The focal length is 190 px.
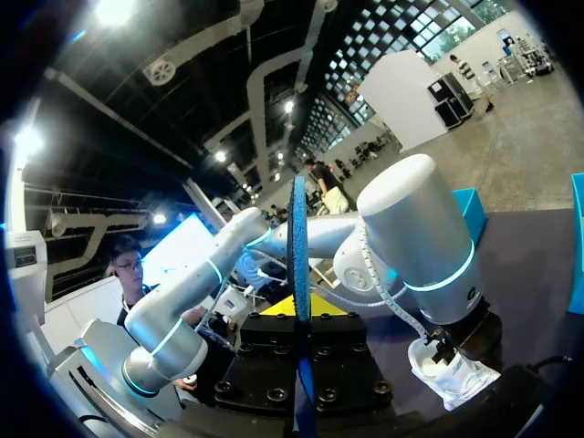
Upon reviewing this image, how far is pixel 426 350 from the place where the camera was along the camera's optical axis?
0.939 ft

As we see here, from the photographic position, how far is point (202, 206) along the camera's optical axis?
6.089m

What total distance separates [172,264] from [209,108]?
509.3 centimetres

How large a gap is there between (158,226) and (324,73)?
8.329 metres

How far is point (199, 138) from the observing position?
514.0 cm

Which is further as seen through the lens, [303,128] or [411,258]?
[303,128]

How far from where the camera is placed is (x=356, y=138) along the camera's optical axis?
270.71 inches

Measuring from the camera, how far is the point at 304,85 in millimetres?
5623

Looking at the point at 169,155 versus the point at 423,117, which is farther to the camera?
the point at 169,155

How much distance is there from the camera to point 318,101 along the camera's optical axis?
22.332 ft

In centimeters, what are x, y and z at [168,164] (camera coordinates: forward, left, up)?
(485.3, 441.5, 193.0)

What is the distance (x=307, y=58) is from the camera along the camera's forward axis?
449.4 centimetres

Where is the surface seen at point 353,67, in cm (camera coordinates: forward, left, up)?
(474.6, -165.2, 534.1)

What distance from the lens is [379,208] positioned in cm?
15.0

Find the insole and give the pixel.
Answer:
(297, 246)

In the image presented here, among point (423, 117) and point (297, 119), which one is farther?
point (297, 119)

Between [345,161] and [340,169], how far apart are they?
429 millimetres

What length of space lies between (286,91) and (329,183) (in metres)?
4.670
